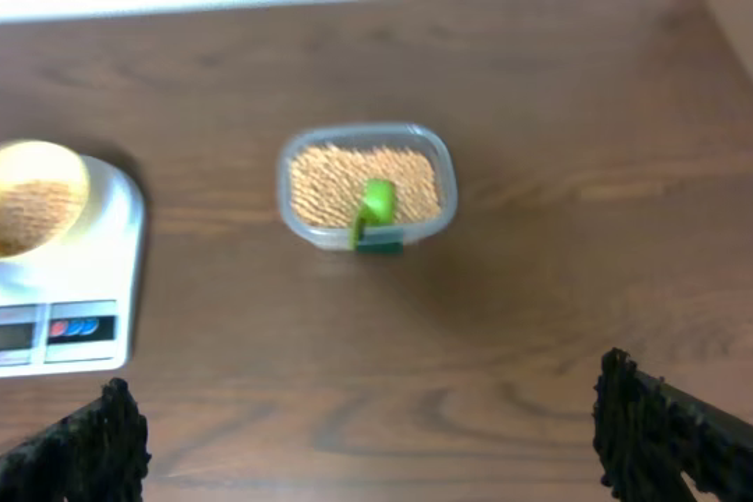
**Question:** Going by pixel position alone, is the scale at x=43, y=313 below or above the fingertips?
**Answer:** In the image, the scale at x=43, y=313 is above the fingertips.

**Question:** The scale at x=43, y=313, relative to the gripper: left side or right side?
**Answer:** I'd say left.

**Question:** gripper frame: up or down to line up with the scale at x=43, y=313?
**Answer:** Shift down.

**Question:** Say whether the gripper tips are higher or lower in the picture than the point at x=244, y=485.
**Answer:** The gripper tips are higher in the picture.

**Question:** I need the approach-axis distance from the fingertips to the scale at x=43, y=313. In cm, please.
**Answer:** 28.0 centimetres along the approach axis.

